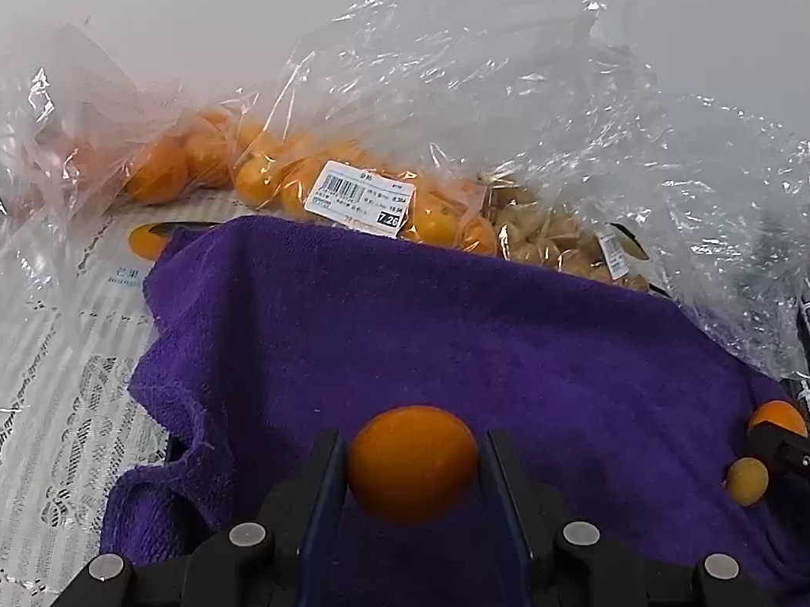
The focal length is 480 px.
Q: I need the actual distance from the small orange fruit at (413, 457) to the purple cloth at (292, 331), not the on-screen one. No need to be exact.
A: roughly 10 centimetres
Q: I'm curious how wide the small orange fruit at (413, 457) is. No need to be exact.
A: roughly 3 centimetres
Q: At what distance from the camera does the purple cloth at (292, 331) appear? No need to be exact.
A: roughly 19 centimetres
